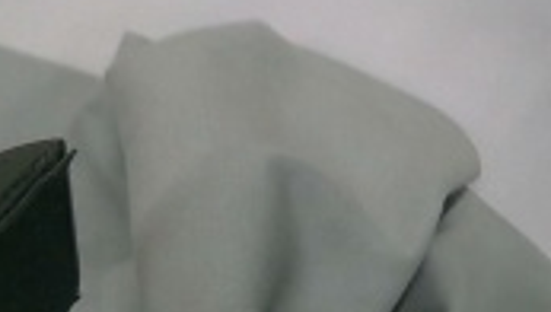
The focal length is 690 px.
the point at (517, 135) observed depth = 28.6 cm
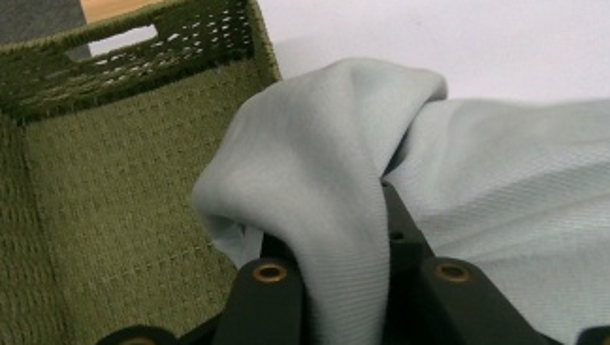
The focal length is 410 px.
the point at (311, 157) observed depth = 9.5 cm
